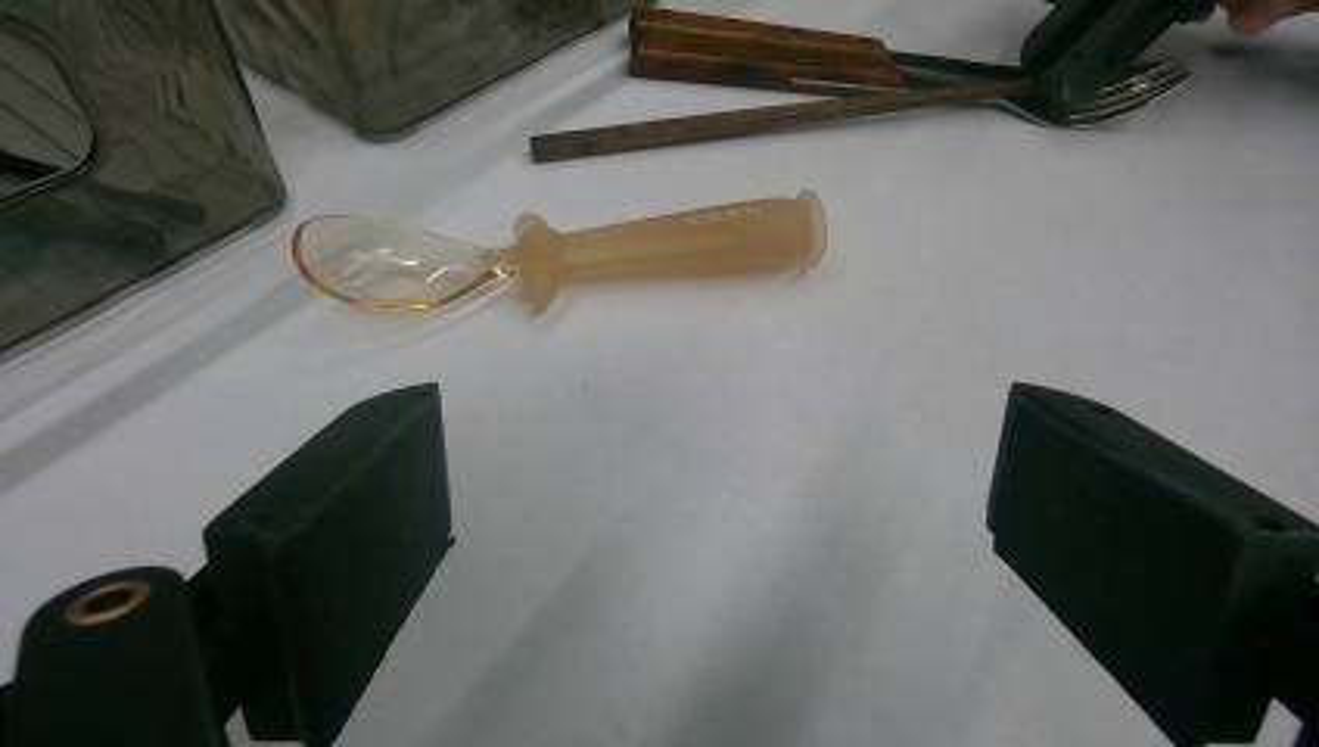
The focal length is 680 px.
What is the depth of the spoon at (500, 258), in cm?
17.9
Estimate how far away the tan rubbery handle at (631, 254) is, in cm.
18.5
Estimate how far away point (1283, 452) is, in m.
0.168
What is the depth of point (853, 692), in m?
0.123
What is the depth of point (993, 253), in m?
0.204
